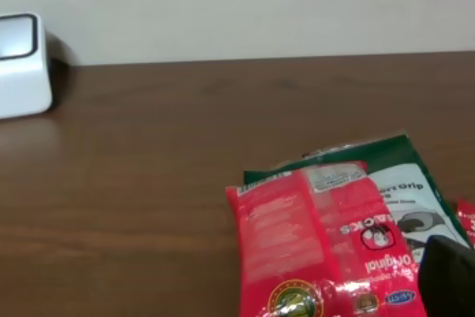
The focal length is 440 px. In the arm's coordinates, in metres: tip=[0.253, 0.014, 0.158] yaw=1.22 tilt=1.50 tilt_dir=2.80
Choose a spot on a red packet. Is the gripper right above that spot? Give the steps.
Red packet: pixel (329, 265)
Where the gripper would land: below the picture
Offset right in the picture ≈ 0.070 m
Offset up in the picture ≈ 0.110 m
Picture right, in the arm's axes = (cos(yaw), sin(yaw)) = (cos(1.22), sin(1.22)) = (0.344, 0.939)
Picture up, in the arm's axes = (-sin(yaw), cos(yaw)) = (-0.939, 0.344)
Move = offset right × picture right + offset up × picture up = 0.070 × (0.344, 0.939) + 0.110 × (-0.939, 0.344) = (-0.079, 0.104) m
Goal = tip + move = (0.253, 0.014) + (-0.079, 0.104) = (0.174, 0.118) m
Length of the move = √((-0.079)² + 0.104²) = 0.131 m
Lined up (within 0.02 m)? 0.131 ≥ 0.02, so no
